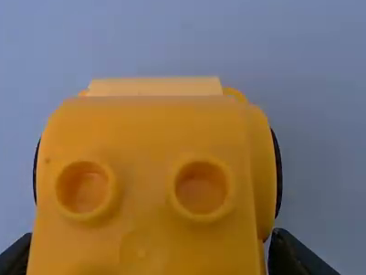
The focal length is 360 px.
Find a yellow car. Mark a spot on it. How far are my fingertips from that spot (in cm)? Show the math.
Where the fingertips would meet: at (154, 252), depth ≈ 9.5 cm
Yellow car: at (150, 172), depth ≈ 6.4 cm
Forward = object depth - fingertip depth = 6.4 - 9.5 = -3.1 cm
Right of the fingertips ≈ -0.1 cm
Down from the fingertips ≈ -2.6 cm
Total distance = √(forward² + right² + down²) = √((-3.1)² + (-0.1)² + (-2.6)²) = 4.0 cm
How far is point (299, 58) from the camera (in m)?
0.129
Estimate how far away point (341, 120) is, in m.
0.123
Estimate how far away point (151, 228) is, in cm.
6.2
